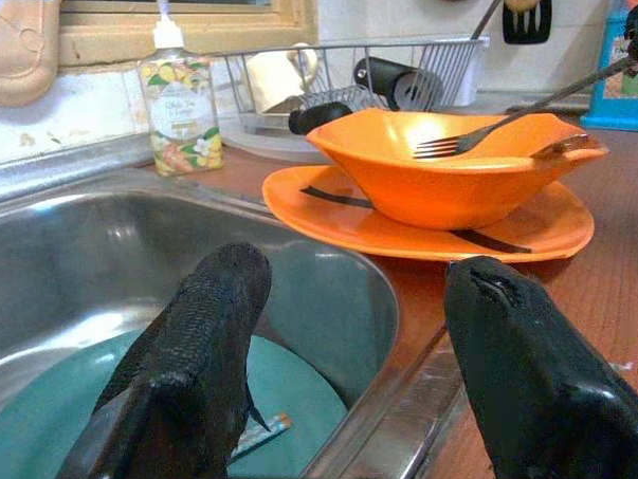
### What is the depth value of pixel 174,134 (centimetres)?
It's roughly 45.5 centimeters from the lens.

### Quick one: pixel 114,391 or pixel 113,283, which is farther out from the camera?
Pixel 113,283 is the more distant one.

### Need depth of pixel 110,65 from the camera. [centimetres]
Roughly 51.1 centimeters.

